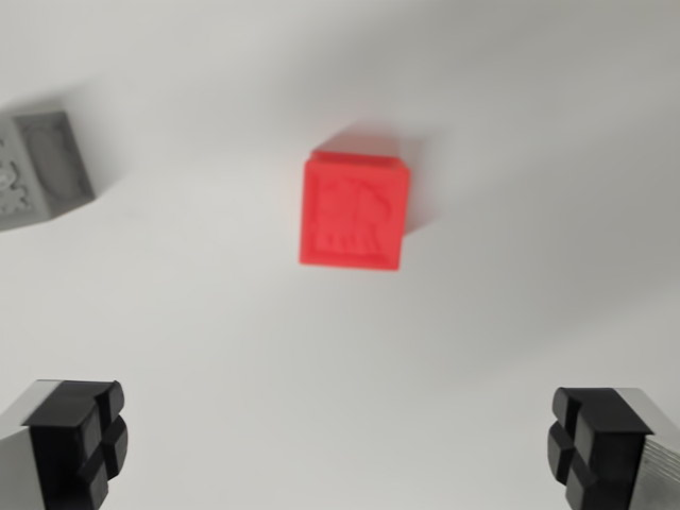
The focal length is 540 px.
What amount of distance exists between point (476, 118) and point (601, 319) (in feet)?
0.504

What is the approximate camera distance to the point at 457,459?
0.381 m

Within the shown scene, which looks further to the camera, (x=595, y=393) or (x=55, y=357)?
(x=55, y=357)

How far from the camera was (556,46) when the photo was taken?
29.9cm

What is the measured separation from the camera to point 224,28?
0.298m

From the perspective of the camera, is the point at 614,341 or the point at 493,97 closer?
the point at 493,97

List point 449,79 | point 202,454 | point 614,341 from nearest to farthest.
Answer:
point 449,79 < point 614,341 < point 202,454

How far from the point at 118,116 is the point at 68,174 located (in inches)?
1.72

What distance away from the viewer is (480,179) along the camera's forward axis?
0.322 meters

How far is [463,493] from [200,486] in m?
0.190

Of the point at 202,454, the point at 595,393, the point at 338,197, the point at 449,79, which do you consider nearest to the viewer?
the point at 595,393

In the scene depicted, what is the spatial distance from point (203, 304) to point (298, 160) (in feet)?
0.367

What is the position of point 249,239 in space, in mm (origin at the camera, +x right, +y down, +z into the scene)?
(-61, -11, 334)

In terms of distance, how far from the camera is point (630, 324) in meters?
0.349

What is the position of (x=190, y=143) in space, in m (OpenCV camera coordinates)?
(-0.092, -0.066, 0.317)

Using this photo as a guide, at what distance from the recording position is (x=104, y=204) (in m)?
0.329

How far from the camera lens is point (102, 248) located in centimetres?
33.7

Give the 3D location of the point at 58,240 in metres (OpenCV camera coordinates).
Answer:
(-0.179, -0.010, 0.336)

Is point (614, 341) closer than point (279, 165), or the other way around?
point (279, 165)

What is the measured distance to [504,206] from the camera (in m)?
0.326

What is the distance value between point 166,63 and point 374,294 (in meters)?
0.183

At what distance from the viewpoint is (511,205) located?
12.84 inches

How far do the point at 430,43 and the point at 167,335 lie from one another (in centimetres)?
24.3
